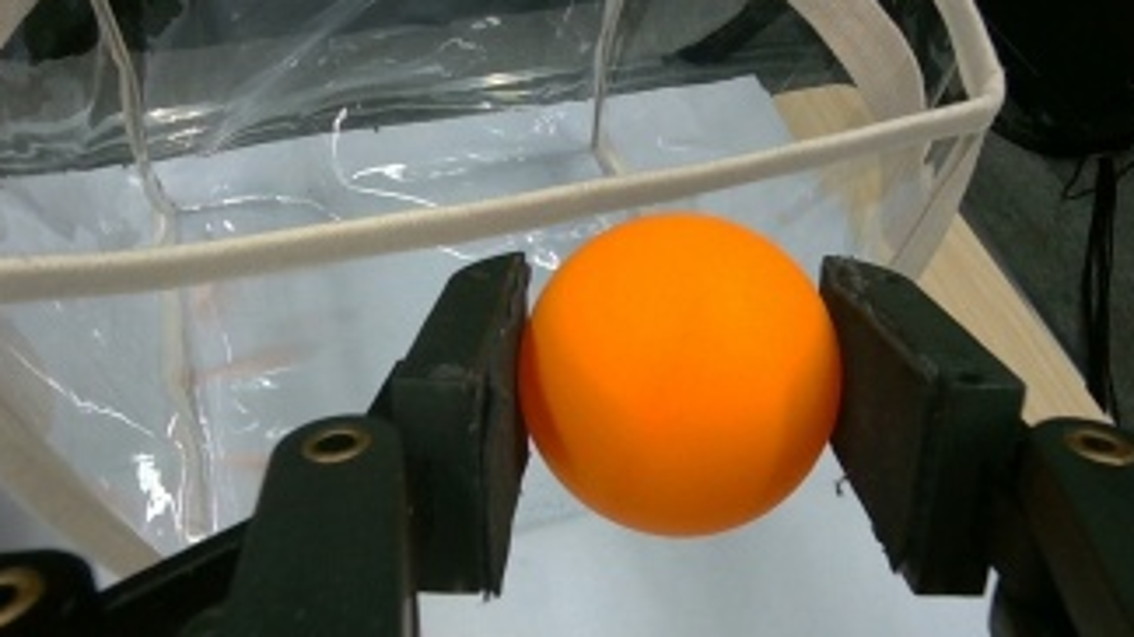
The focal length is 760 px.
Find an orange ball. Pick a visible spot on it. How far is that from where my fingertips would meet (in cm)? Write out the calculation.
Where the fingertips would meet: pixel (671, 330), depth ≈ 11.2 cm
Orange ball: pixel (680, 348), depth ≈ 8.6 cm
Ahead = object depth - fingertip depth = 8.6 - 11.2 = -2.6 cm
Right of the fingertips ≈ -0.1 cm
Down from the fingertips ≈ 0.0 cm
Straight-line distance = √(ahead² + right² + down²) = √((-2.6)² + (-0.1)² + 0.0²) = 2.6 cm
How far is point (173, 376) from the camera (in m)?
0.33
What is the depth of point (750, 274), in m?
0.09
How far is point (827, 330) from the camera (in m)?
0.09
